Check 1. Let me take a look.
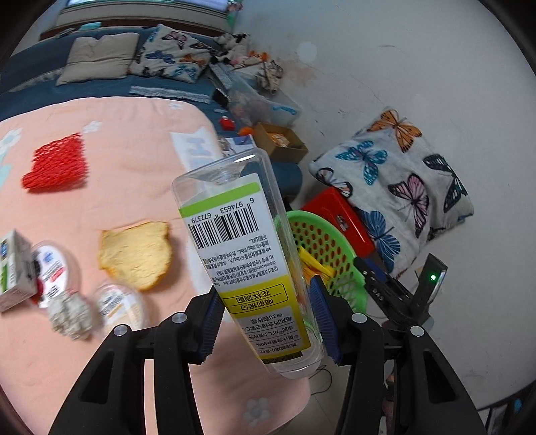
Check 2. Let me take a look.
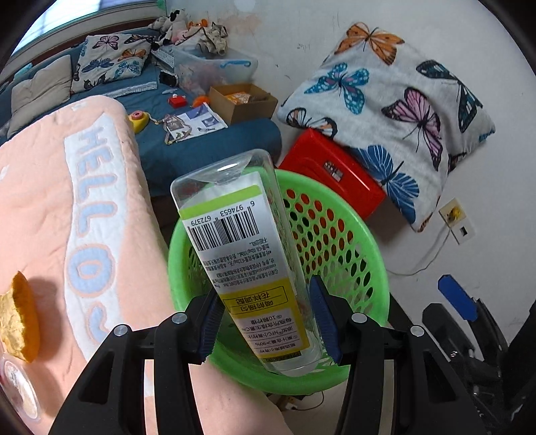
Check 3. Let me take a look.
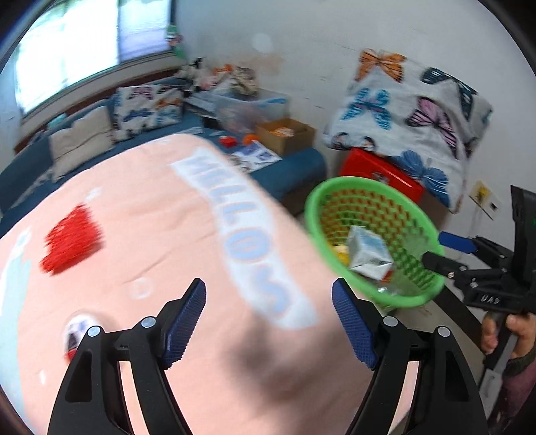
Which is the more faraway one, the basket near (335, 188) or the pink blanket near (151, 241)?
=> My answer is the basket.
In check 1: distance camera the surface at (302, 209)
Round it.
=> The depth is 31 inches.
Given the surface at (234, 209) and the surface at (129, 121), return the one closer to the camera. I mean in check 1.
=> It looks like the surface at (234, 209) is nearer.
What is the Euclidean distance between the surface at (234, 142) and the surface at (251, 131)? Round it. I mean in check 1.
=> The distance is about 5 inches.
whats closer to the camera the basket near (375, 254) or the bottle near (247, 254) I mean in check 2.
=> I'd say the bottle.
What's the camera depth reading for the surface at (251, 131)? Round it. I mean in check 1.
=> I'd estimate 40 inches.
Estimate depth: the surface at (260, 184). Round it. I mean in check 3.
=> 33 inches.
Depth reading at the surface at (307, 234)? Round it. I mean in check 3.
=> 11 inches from the camera.
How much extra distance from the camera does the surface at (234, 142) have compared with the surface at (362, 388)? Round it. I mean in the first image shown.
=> About 37 inches further away.
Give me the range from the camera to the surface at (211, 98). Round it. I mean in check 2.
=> Close to 31 inches.
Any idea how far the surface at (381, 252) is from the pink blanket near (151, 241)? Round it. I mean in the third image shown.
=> 14 inches
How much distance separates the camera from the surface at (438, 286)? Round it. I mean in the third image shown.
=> It's 9 inches away.
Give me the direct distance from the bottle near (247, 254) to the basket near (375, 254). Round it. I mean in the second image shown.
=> My estimate is 9 inches.
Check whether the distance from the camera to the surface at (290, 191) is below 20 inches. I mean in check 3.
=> nope
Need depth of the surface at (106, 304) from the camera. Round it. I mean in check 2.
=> 5 inches or so.
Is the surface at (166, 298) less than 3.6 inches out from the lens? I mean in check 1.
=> nope
